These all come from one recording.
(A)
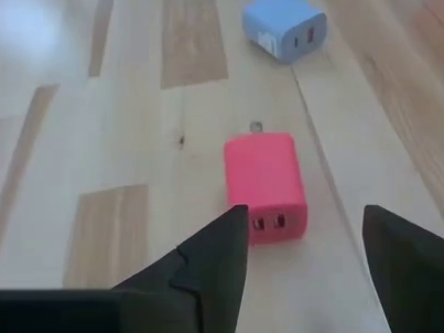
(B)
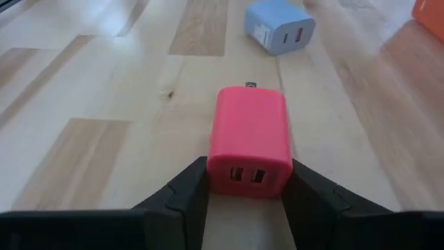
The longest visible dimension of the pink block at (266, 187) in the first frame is five centimetres.
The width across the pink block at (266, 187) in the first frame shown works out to three centimetres.
